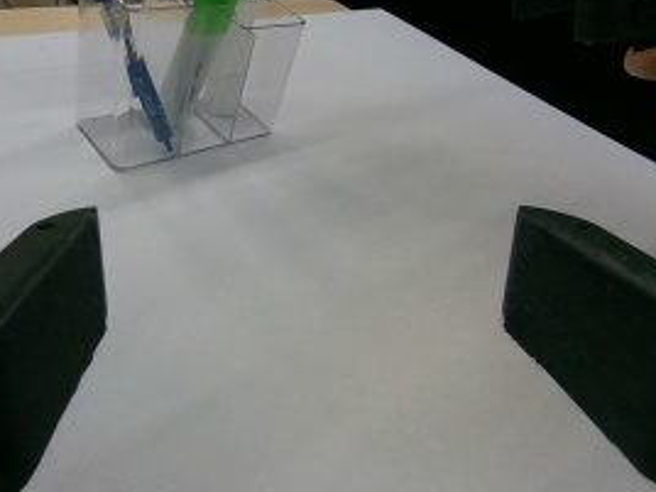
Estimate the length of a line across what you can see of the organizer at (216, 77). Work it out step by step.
Real size ≈ 13.1 cm
Edge pixels: (79, 67), (290, 67)
Size in the image = 290 - 79 = 211 px
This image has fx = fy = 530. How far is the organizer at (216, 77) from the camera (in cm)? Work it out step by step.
Distance = focal length * real size / size in the image = 530 * 13.1 / 211 = 32.9 cm
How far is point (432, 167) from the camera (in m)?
0.41
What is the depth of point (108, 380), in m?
0.22
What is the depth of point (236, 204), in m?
0.32
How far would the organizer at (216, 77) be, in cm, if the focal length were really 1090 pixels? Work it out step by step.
Distance = focal length * real size / size in the image = 1090 * 13.1 / 211 = 67.7 cm
